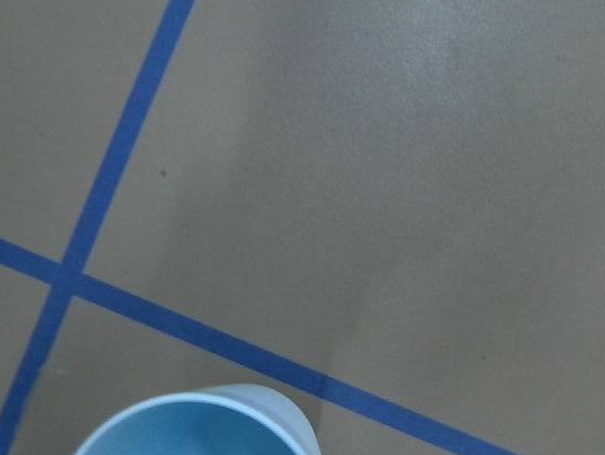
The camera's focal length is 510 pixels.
Looking at this photo, what's the depth of the surface at <275, 9> (mm)? Answer in JSON.

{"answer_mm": 213}

Depth to the surface at <230, 294>, please. In mm, please. Answer in JSON.

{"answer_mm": 215}

Need depth of the surface at <32, 253> from the camera. In mm, please. Answer in JSON.

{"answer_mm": 212}

The surface at <546, 17> is how far from the camera (mm)? Answer in JSON.

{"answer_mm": 217}

How far from the camera would you say the surface at <439, 278> is (mm)? Answer in JSON.

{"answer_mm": 218}

How far is the surface at <85, 249> to the surface at <32, 253> (mm)? Answer in JSON.

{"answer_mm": 22}

